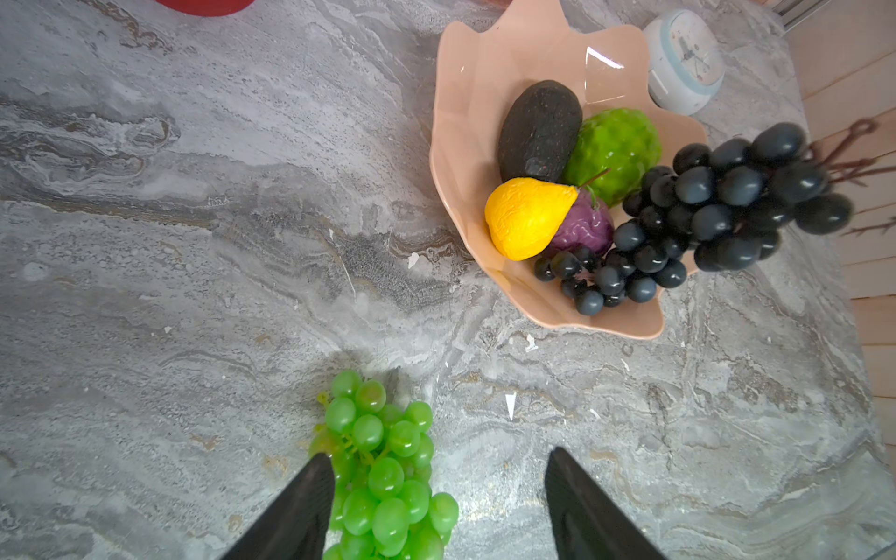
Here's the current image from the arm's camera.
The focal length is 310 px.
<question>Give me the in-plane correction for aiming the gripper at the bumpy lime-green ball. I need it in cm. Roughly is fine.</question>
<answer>13 centimetres to the right and 7 centimetres up</answer>
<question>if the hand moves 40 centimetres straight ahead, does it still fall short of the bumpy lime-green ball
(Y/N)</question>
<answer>N</answer>
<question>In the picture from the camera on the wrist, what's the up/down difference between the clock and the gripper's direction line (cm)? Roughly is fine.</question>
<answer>13 centimetres up</answer>
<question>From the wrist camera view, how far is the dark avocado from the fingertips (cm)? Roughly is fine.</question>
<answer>Roughly 22 centimetres</answer>
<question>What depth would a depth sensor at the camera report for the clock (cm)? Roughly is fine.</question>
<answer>Roughly 33 centimetres</answer>
